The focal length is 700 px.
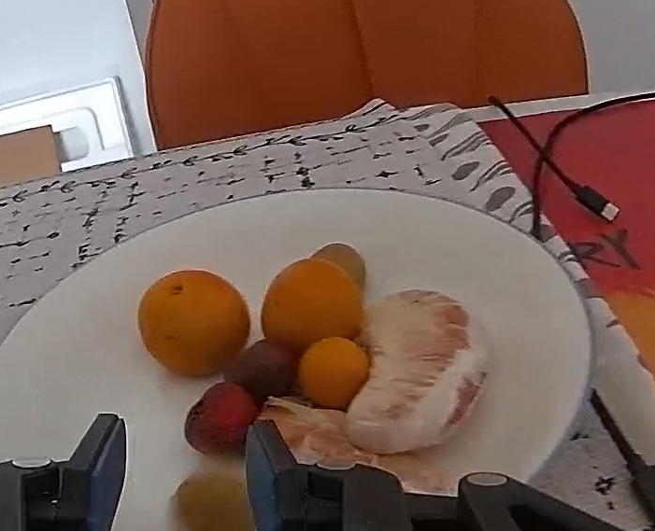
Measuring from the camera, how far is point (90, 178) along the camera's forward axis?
478 millimetres

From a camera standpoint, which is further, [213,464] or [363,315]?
[363,315]

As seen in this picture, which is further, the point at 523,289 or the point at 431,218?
the point at 431,218

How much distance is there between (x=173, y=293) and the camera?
251 mm

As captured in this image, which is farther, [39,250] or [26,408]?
[39,250]

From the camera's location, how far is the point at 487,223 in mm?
269

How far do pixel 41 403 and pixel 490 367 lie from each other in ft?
0.50

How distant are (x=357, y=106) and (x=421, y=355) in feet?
1.86

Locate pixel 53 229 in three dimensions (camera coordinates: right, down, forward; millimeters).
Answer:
(-165, -23, 401)

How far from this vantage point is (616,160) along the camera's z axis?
40.5 cm

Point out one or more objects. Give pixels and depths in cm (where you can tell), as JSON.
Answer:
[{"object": "small yellow-brown fruit", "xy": [213, 511]}, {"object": "plate", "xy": [54, 342], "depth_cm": 25.0}]

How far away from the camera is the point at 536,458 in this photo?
0.548 feet

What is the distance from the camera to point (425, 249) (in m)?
0.28

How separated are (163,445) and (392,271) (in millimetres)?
115

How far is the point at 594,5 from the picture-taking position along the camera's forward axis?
1166mm

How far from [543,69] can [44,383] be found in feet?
2.08

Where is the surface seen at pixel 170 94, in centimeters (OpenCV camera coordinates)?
(-14.7, -16.5, 64.5)

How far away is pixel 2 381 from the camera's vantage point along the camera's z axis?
221 mm
